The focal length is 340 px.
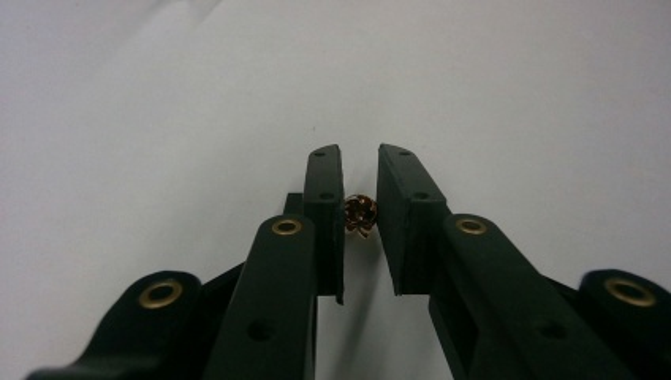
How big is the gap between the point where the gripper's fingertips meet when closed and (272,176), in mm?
36

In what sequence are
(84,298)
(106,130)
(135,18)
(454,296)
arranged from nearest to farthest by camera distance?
(454,296), (84,298), (106,130), (135,18)

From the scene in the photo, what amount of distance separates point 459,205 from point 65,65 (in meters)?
0.173

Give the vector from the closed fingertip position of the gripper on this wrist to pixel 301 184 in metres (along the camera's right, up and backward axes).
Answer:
(-0.022, 0.004, -0.012)

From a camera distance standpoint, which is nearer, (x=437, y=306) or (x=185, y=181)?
(x=437, y=306)

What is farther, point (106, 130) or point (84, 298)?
point (106, 130)

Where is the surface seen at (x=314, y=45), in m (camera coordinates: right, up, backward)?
(-0.010, 0.065, -0.154)

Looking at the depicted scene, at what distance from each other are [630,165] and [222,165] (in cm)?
15.4

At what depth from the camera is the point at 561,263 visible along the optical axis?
11.3cm

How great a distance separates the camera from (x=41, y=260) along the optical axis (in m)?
0.110

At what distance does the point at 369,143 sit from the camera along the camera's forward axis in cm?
13.1

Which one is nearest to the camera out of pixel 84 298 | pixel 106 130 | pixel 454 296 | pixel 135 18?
pixel 454 296

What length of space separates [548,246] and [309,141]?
0.301 feet

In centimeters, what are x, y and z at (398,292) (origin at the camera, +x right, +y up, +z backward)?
(1.6, -2.6, -8.9)

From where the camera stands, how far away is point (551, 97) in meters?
0.143

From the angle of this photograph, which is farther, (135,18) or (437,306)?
(135,18)

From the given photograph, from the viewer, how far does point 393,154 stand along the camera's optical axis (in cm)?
10.0

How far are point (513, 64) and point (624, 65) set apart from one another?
1.98 inches

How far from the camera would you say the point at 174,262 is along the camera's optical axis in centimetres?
11.1

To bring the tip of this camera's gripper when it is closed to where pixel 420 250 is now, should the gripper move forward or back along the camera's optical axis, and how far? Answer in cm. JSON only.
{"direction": "back", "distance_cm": 3.0}

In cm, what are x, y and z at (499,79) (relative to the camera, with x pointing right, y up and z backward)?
(7.0, 4.7, -14.7)

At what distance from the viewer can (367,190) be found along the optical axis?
0.392 feet

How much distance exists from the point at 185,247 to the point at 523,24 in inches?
6.95

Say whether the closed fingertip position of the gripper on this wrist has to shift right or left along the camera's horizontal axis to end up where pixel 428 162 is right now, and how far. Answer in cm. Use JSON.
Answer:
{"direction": "right", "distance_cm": 2.5}

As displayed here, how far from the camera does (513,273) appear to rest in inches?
2.42

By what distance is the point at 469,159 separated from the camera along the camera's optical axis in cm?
12.9

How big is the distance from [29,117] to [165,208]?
2.88 inches
